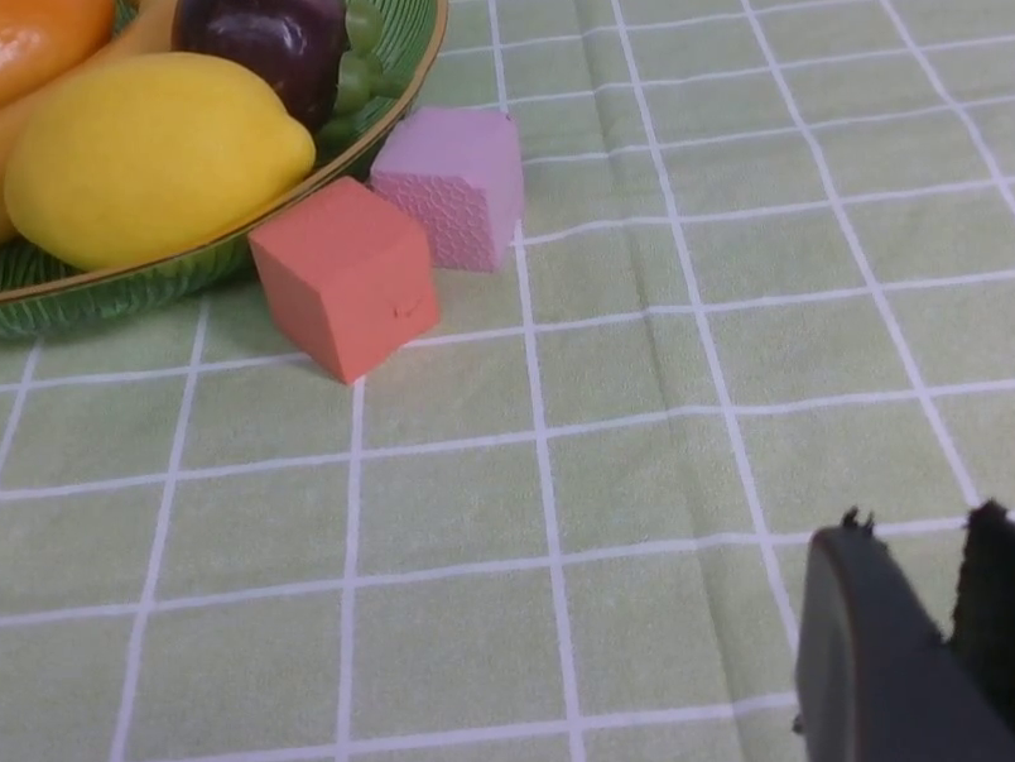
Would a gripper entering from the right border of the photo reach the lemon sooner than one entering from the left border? No.
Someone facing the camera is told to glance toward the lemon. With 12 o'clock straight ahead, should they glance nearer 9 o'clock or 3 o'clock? 3 o'clock.
